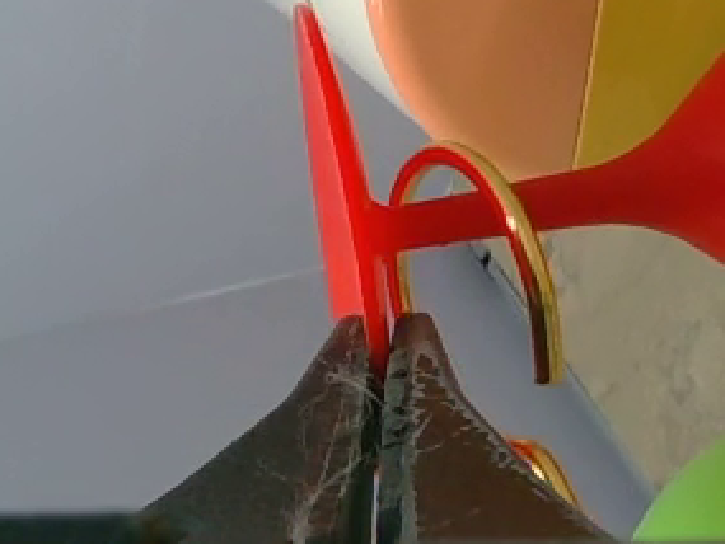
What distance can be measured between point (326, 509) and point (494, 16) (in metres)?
0.225

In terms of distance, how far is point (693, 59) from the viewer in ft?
1.058

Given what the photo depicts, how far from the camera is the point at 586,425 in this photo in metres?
0.702

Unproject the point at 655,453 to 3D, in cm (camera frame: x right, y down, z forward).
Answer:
(18.0, 11.1, 61.1)

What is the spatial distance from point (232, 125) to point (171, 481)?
0.223m

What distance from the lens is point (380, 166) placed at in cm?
70.9

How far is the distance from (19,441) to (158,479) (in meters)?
0.088

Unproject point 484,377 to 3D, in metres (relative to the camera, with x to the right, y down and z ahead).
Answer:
(0.089, 0.076, 0.727)

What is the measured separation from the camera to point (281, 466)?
0.090 m

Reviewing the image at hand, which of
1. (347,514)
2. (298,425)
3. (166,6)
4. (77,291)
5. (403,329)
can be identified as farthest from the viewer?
(77,291)

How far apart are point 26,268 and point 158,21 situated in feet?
0.633

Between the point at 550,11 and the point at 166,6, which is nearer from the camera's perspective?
the point at 550,11

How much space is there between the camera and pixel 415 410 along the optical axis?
0.338ft

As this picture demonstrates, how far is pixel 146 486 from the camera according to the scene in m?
0.631

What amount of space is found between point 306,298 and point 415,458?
660 millimetres

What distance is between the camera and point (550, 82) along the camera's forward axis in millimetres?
302

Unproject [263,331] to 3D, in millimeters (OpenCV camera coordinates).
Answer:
(-69, 41, 722)

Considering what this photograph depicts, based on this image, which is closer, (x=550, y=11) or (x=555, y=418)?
(x=550, y=11)

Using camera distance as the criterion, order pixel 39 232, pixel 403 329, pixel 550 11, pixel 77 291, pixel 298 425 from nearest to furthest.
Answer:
pixel 298 425 < pixel 403 329 < pixel 550 11 < pixel 39 232 < pixel 77 291

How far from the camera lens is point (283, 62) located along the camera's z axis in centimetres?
59.7

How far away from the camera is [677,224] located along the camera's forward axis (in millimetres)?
163

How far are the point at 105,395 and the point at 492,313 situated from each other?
0.287 meters
